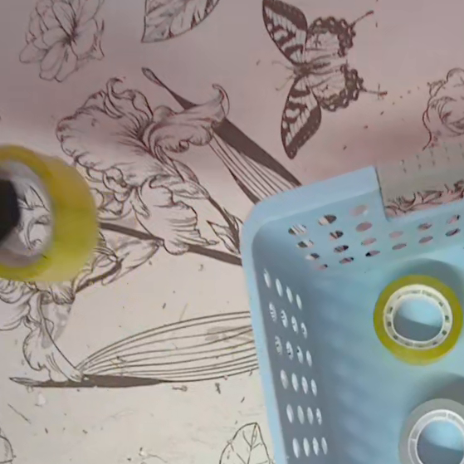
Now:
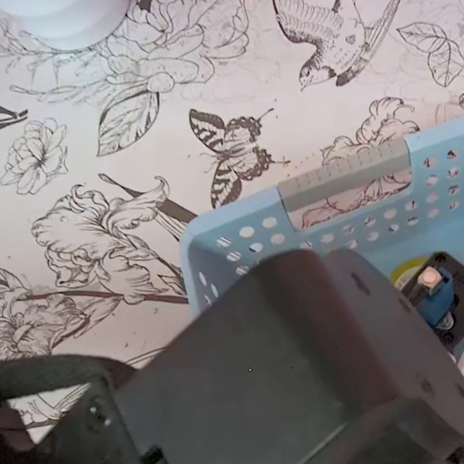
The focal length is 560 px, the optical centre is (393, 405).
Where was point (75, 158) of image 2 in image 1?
[114, 40]
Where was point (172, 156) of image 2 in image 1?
[236, 58]
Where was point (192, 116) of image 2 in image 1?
[267, 5]
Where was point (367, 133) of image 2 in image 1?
out of view
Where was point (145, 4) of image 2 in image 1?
out of view
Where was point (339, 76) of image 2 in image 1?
out of view
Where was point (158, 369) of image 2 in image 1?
moved
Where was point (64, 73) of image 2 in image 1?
out of view
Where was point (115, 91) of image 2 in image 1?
out of view
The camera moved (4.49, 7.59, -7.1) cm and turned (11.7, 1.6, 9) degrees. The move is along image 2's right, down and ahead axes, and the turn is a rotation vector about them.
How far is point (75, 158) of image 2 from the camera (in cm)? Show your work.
In image 1: (114, 40)
Lens distortion: small, but non-square pixels can throw off triangulation
Estimated depth ≈ 44.8 cm
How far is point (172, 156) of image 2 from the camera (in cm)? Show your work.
In image 1: (236, 58)
Lens distortion: small, but non-square pixels can throw off triangulation
Estimated depth ≈ 44.0 cm
